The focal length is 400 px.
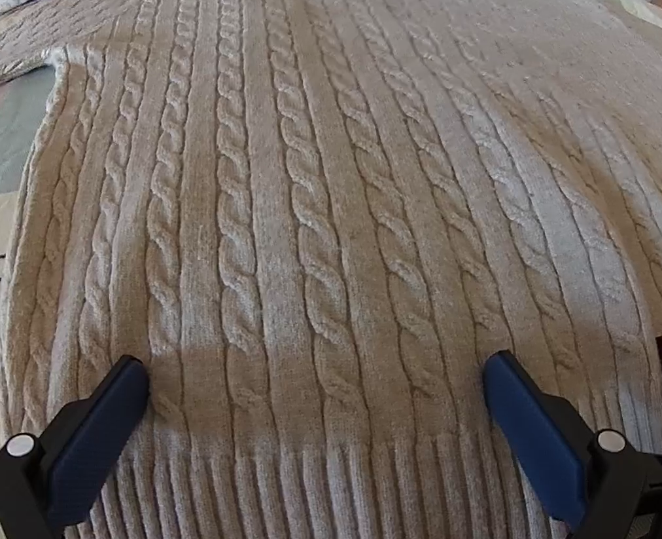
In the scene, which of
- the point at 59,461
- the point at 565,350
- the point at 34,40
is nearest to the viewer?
the point at 59,461

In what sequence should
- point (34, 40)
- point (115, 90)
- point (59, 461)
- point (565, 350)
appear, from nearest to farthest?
1. point (59, 461)
2. point (565, 350)
3. point (115, 90)
4. point (34, 40)

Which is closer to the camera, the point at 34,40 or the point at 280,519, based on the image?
the point at 280,519

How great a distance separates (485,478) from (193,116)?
0.178 metres

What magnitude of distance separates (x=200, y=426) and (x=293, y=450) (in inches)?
1.08

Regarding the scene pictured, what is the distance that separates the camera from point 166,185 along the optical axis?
141 millimetres

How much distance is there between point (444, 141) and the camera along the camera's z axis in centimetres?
15.9

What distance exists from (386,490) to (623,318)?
0.103 m

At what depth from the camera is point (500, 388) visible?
0.103 metres

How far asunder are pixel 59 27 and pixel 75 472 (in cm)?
34.5

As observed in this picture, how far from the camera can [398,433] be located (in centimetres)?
10.7

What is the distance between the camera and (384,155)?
154mm

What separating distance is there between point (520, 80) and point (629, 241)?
0.364 ft

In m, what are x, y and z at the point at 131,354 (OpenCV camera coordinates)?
(-0.061, 0.027, 0.112)

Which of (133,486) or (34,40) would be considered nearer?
(133,486)

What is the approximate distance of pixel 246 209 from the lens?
0.137 metres

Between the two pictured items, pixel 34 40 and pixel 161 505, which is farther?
pixel 34 40

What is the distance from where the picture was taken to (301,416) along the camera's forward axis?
0.353ft

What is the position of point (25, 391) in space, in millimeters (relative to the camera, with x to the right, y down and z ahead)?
(-101, 41, 101)

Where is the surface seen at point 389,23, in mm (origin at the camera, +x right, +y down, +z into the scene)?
(39, -154, 218)

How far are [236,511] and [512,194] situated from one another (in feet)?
0.477

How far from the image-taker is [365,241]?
0.133m

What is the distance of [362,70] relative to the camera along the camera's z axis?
7.30 inches
